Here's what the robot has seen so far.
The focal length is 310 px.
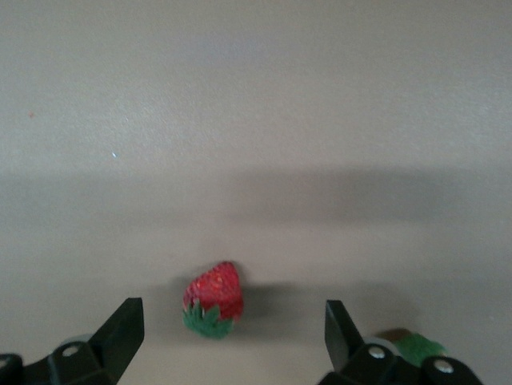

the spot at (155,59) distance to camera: 16.8cm
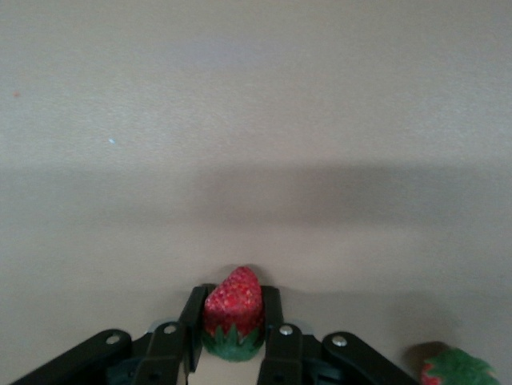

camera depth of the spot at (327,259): 15.6cm
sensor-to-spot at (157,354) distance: 10.3cm
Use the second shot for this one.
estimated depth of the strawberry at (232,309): 13.4cm
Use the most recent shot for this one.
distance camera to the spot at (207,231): 15.7cm
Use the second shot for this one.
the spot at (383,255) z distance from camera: 15.5cm
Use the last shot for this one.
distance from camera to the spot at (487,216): 15.0cm
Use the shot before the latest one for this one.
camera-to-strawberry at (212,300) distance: 15.7cm
